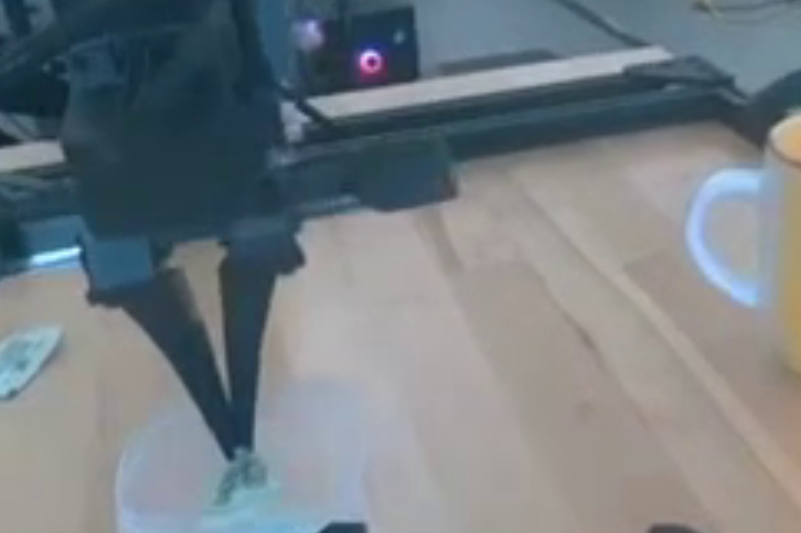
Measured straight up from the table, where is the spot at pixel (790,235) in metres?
0.075 metres

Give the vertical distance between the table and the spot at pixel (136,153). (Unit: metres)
0.173 metres

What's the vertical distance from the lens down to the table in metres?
0.269 metres

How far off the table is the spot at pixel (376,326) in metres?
0.000 metres

